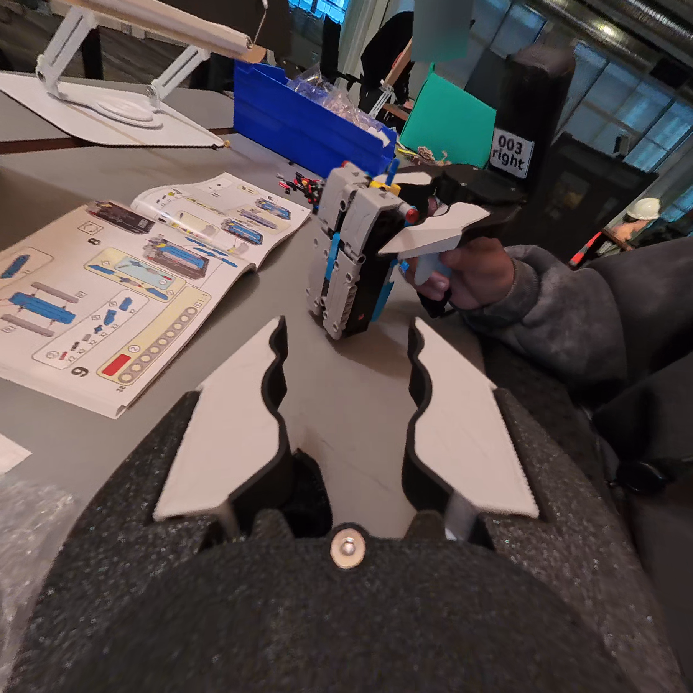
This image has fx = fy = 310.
Q: Report the depth value at pixel (10,377). Roughly is fine. Spell it out.
A: sixteen centimetres
Q: Give me the depth of pixel (595,371). Roughly is fine. Spell it out.
A: thirty-four centimetres
Q: Which object lies further away from the lens, pixel (165,446) or pixel (101,302)?
A: pixel (101,302)
Q: Which is further off, pixel (543,75) or pixel (126,58)?
A: pixel (126,58)
Q: what's the real distance pixel (10,377) to pixel (126,58)
Roughly is fine. Spell it out.
A: four hundred twenty-eight centimetres
Q: Please tell me the depth of pixel (460,158) as seen from the camera. Roughly is fine. Spell it out.
A: one hundred thirty-four centimetres
Q: Between pixel (165,446) and pixel (460,158), how far is it? Roughly is fine. Spell it out.
A: one hundred sixty-two centimetres
